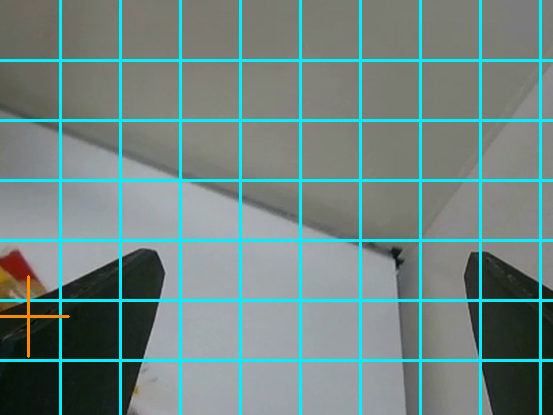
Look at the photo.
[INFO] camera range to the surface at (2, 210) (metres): 0.618
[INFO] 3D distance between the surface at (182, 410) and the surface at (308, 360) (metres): 0.157
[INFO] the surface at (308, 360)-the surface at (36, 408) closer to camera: surface at (36, 408)
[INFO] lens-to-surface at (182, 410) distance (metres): 0.520
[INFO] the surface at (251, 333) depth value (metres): 0.615
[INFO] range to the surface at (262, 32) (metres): 0.659
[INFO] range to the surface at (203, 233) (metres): 0.707
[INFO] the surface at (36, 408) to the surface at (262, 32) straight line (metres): 0.617
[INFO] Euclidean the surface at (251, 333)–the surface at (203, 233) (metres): 0.156
